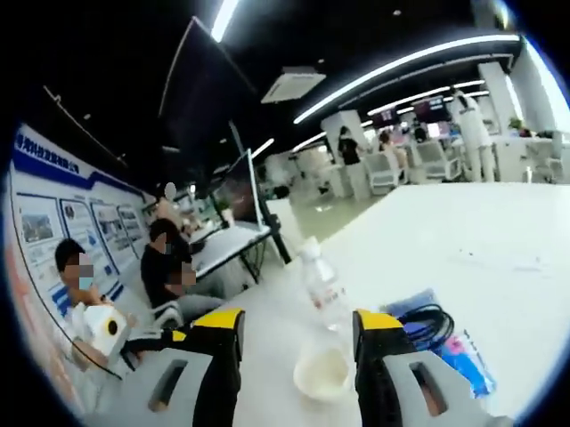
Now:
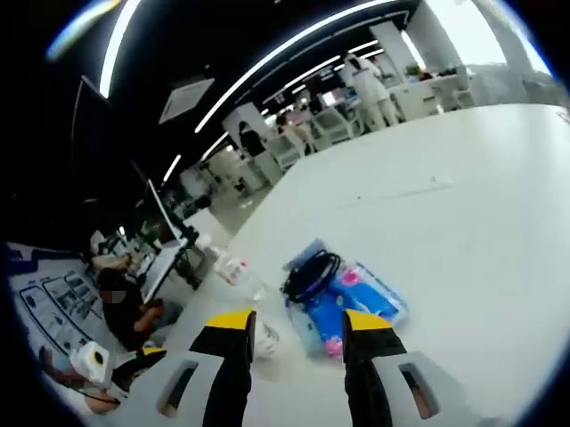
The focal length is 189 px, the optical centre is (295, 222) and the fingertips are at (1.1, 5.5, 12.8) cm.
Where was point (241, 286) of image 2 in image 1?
[328, 313]
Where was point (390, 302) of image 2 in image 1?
[485, 381]
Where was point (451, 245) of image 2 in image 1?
out of view
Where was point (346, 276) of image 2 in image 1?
[451, 342]
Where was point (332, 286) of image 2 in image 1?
[439, 351]
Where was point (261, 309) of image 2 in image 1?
[336, 344]
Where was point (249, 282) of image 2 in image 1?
[338, 311]
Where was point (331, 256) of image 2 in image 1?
[444, 315]
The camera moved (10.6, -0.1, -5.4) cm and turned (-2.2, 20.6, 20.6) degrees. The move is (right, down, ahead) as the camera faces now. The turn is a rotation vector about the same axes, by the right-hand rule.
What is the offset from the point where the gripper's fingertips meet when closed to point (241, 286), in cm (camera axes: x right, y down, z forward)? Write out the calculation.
Match in image 1: (328, 313)
Lens distortion: too large to triangulate
Depth: about 35.1 cm
Right of the camera: about -10.7 cm
Down from the camera: about 12.8 cm
Offset = (right, down, depth) - fingertips = (-10.7, 12.8, 35.1) - (1.1, 5.5, 12.8) = (-11.8, 7.3, 22.3) cm
Between the fingers? no
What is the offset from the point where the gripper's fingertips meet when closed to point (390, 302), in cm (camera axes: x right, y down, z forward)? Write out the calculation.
Match in image 1: (485, 381)
Lens distortion: too large to triangulate
Depth: about 19.3 cm
Right of the camera: about 11.5 cm
Down from the camera: about 9.6 cm
Offset = (right, down, depth) - fingertips = (11.5, 9.6, 19.3) - (1.1, 5.5, 12.8) = (10.4, 4.1, 6.5) cm
Between the fingers? no
